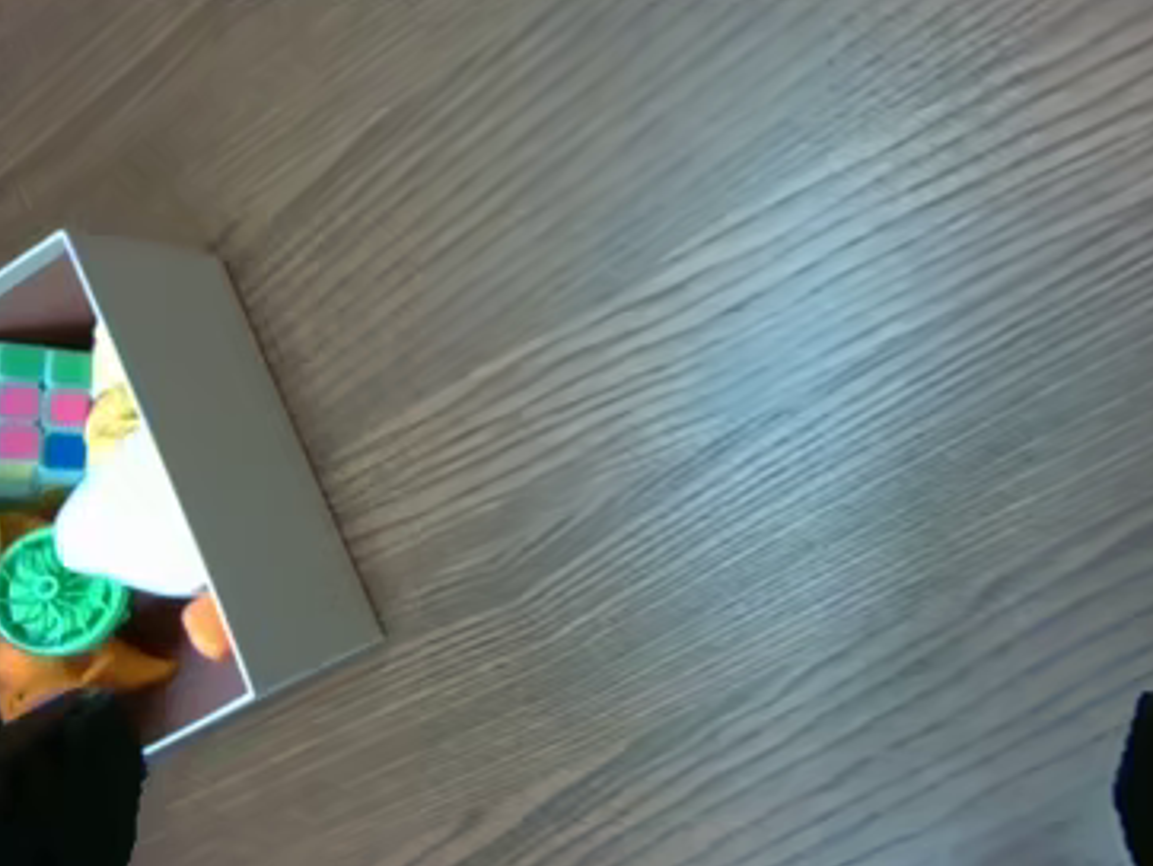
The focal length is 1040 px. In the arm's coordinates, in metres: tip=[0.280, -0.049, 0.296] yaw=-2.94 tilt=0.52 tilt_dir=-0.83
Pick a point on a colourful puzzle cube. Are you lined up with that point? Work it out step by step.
Colourful puzzle cube: at (11, 396)
Where the gripper would land: (848, 473)
Gap right in the image ≈ -0.337 m
Gap up in the image ≈ 0.027 m
Image right, in the arm's axes = (cos(yaw), sin(yaw)) = (cos(-2.94), sin(-2.94)) = (-0.980, -0.200)
Image up, in the arm's axes = (-sin(yaw), cos(yaw)) = (0.200, -0.980)
Move = gap right × image right + gap up × image up = -0.337 × (-0.980, -0.200) + 0.027 × (0.200, -0.980) = (0.336, 0.041) m
Target = tip + move = (0.280, -0.049) + (0.336, 0.041) = (0.616, -0.008) m
Length of the move = √(0.336² + 0.041²) = 0.338 m
Lined up (within 0.02 m)? 0.338 ≥ 0.02, so no
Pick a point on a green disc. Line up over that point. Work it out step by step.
Green disc: at (55, 609)
Where the gripper would land: (848, 473)
Gap right in the image ≈ -0.309 m
Gap up in the image ≈ -0.059 m
Image right, in the arm's axes = (cos(yaw), sin(yaw)) = (cos(-2.94), sin(-2.94)) = (-0.980, -0.200)
Image up, in the arm's axes = (-sin(yaw), cos(yaw)) = (0.200, -0.980)
Move = gap right × image right + gap up × image up = -0.309 × (-0.980, -0.200) + (-0.059) × (0.200, -0.980) = (0.291, 0.120) m
Target = tip + move = (0.280, -0.049) + (0.291, 0.120) = (0.571, 0.071) m
Length of the move = √(0.291² + 0.120²) = 0.315 m
Lined up already (within 0.02 m)? 0.315 ≥ 0.02, so no
